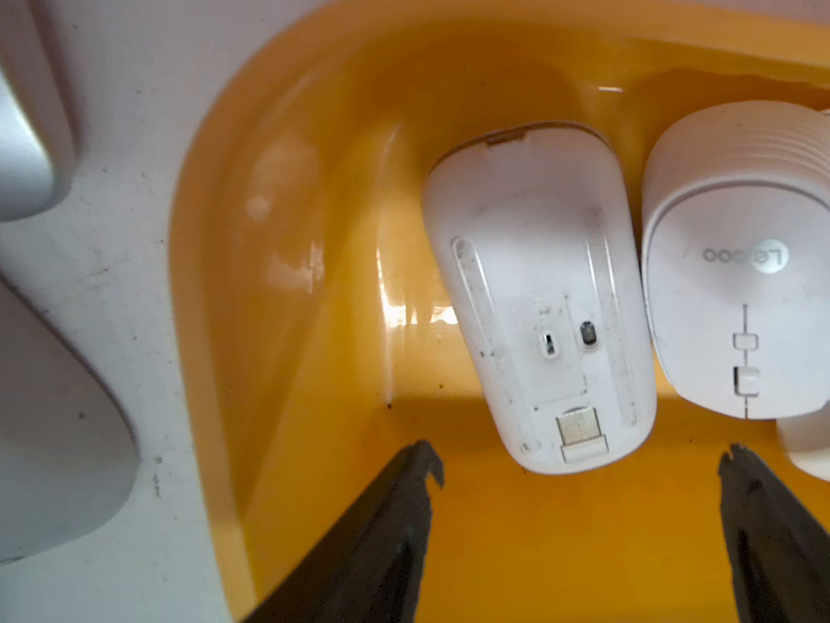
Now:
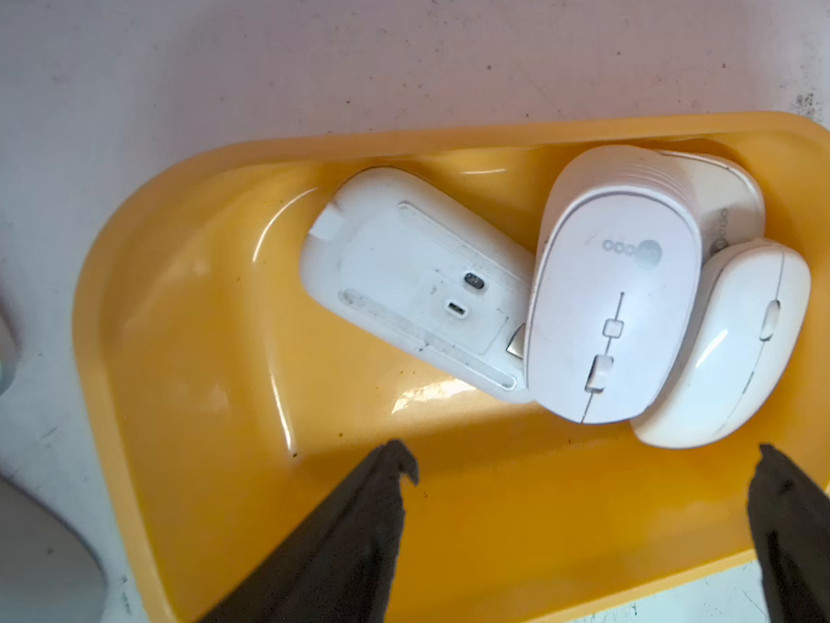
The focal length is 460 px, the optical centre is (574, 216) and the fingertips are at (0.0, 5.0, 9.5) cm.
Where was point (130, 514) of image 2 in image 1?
[210, 424]
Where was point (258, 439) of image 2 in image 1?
[353, 372]
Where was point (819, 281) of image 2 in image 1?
out of view
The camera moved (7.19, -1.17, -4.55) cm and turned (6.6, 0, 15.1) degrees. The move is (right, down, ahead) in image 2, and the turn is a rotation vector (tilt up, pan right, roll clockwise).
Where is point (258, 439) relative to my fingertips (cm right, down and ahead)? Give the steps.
Same point in image 1: (353, 372)
Lens distortion: small
With the camera's turn undone = (353, 372) rotated by (-6.6, 0, -15.1) degrees = (399, 490)
Shift in x = 399 - 258 = 141 px
Pixels from centre = 399 - 574 = -175 px
Depth = (focal length * move right - pixels from centre * move ahead) / shift = (460 * 7.19 - (-175) * (-4.55)) / 141 = (3307.4 - 796.25) / 141 = 2511.15 / 141 = 17.8 cm
Right of the camera ~ -12.3 cm
Down from the camera ~ 8.1 cm
Offset = (right, down, depth) - fingertips = (-12.3, 8.1, 17.8) - (0.0, 5.0, 9.5) = (-12.3, 3.1, 8.3) cm
Between the fingers? no
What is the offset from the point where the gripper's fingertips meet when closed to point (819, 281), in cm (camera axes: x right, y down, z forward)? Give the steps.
Same point in image 1: out of view, so can't triangulate
Depth by eye ~ 18.9 cm
Right of the camera ~ 10.1 cm
Down from the camera ~ 2.5 cm
Offset = (right, down, depth) - fingertips = (10.1, 2.5, 18.9) - (0.0, 5.0, 9.5) = (10.1, -2.5, 9.4) cm
Between the fingers? no
